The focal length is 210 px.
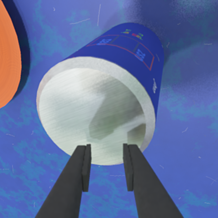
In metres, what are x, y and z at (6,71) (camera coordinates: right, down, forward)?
(-0.121, -0.045, 0.246)

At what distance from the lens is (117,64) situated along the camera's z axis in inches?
3.78

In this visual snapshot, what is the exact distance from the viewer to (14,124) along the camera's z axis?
0.988 feet

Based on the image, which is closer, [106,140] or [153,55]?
[106,140]

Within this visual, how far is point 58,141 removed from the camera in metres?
0.12

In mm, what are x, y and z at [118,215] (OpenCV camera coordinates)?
(15, 170, 340)

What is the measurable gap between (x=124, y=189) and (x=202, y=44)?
8.58 inches

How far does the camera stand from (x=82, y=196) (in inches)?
13.40

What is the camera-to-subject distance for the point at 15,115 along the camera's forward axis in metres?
0.29

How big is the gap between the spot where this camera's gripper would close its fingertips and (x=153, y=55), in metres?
0.08

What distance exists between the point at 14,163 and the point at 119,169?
17.9 cm

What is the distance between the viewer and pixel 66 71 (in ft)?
0.32

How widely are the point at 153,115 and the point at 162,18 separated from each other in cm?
12.2

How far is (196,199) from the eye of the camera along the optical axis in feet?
0.92

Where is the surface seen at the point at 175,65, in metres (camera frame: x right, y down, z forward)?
(0.063, -0.042, 0.205)

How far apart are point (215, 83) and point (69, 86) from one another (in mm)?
157

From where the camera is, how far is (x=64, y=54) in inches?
9.00

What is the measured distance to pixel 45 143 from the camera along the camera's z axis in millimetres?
303

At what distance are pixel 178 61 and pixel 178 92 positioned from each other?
0.03 meters

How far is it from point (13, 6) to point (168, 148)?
0.23 metres

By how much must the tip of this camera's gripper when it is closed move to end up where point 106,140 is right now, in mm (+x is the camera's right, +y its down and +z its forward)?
(0, -3, 11)
